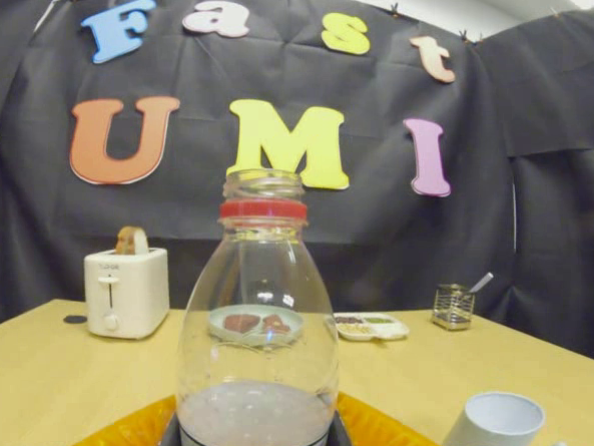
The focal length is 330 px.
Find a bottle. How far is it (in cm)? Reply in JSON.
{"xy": [256, 377], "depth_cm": 10.0}
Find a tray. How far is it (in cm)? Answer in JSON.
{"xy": [370, 326], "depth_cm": 63.0}
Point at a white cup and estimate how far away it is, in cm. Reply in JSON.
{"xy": [500, 422], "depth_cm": 15.7}
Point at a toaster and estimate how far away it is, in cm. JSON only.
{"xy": [126, 292], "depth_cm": 52.7}
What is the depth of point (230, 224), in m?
0.113
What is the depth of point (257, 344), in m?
0.101
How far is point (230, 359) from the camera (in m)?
0.102
